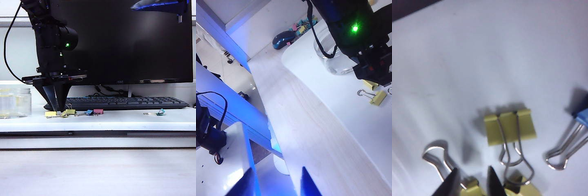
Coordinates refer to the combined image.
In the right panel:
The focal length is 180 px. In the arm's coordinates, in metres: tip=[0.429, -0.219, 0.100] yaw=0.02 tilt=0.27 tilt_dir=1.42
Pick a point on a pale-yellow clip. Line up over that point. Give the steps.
Pale-yellow clip: pixel (471, 188)
Going straight down, the gripper lands at: (475, 159)
Offset right in the image: about -0.002 m
Offset up in the image: about -0.019 m
Image right, in the arm's axes = (cos(yaw), sin(yaw)) = (cos(0.02), sin(0.02)) = (1.000, 0.020)
Image up, in the arm's axes = (-sin(yaw), cos(yaw)) = (-0.020, 1.000)
Move = offset right * image right + offset up * image up = -0.002 * (1.000, 0.020) + (-0.019) * (-0.020, 1.000) = (-0.002, -0.019) m
Target = tip + move = (0.429, -0.219) + (-0.002, -0.019) = (0.427, -0.238) m
Length of the move = sqrt((-0.002)^2 + (-0.019)^2) = 0.019 m
Lined up to begin with (within 0.02 m)? 0.019 < 0.02, so yes
